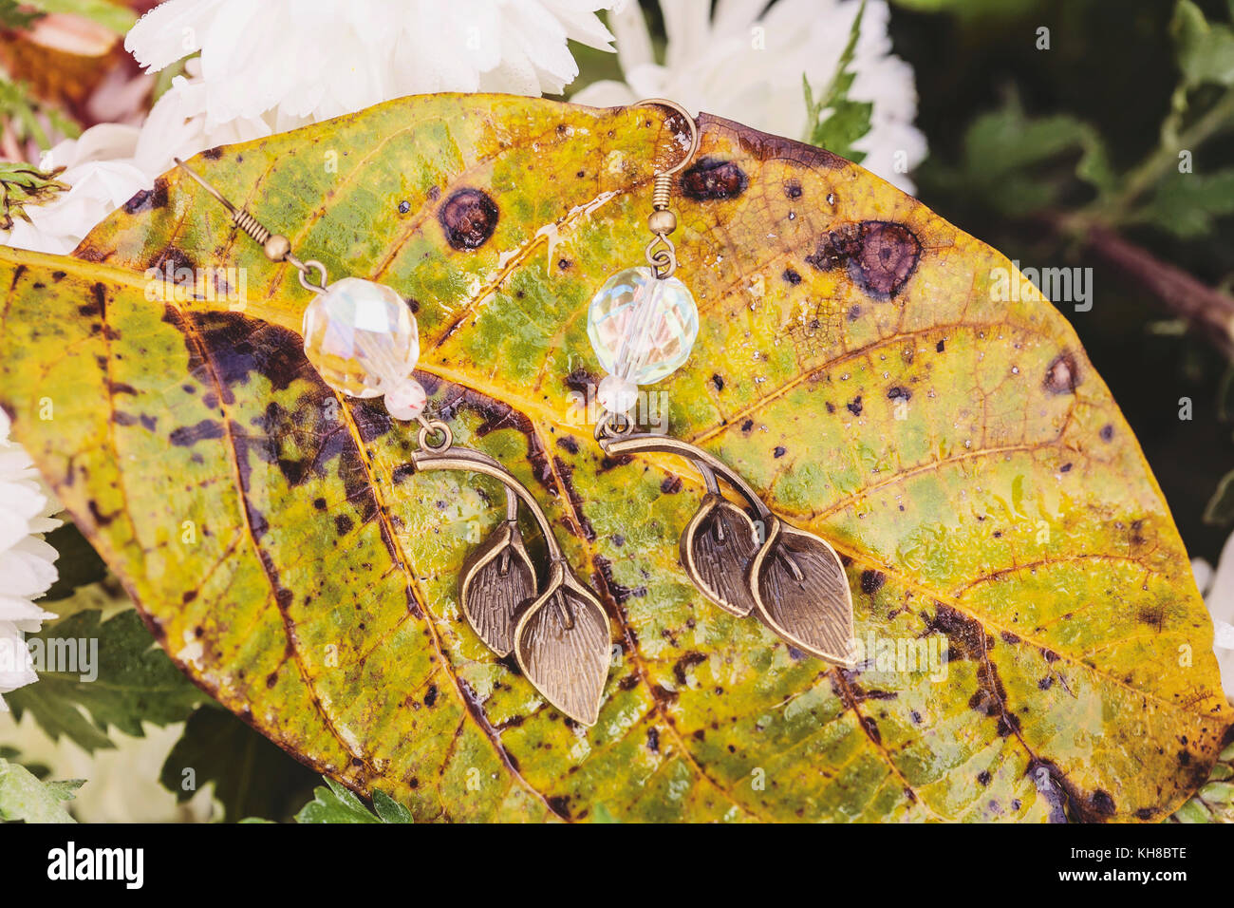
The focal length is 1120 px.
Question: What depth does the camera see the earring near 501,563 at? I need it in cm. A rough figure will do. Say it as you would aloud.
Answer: ten centimetres

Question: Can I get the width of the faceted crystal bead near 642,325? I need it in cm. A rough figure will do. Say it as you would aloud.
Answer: one centimetre

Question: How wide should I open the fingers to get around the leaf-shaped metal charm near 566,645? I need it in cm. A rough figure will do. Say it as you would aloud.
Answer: one centimetre

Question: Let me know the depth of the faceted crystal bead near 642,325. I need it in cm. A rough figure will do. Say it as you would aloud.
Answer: ten centimetres

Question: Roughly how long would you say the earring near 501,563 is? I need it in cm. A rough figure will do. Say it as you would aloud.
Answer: six centimetres

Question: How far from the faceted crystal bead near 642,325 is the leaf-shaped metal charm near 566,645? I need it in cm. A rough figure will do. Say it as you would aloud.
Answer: three centimetres

